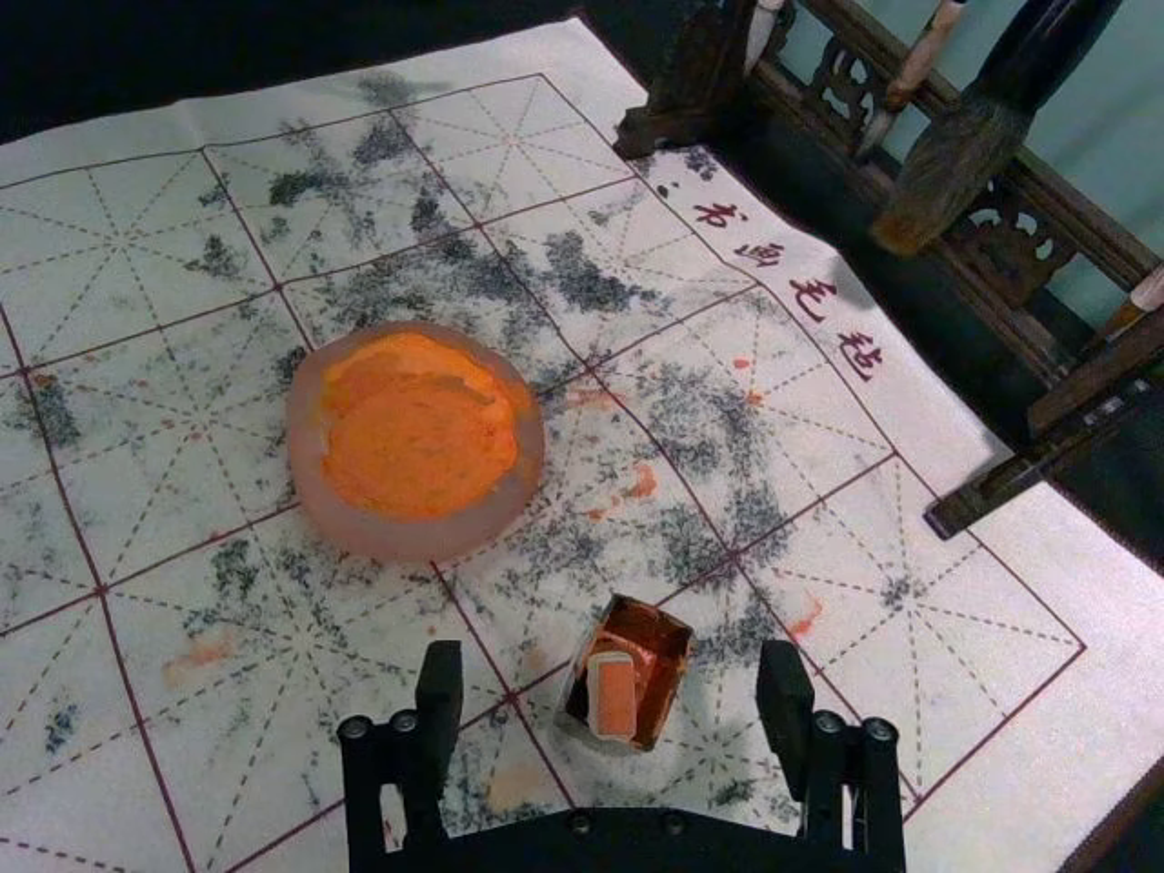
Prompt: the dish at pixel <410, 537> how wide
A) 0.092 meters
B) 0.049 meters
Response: A

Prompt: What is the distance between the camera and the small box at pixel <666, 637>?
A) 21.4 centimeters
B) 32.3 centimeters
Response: A

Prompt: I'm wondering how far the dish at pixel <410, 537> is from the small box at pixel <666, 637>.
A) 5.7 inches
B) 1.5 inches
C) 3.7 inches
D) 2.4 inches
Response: C

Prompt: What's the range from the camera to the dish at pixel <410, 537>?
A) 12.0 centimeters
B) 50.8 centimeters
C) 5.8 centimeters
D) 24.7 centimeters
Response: D

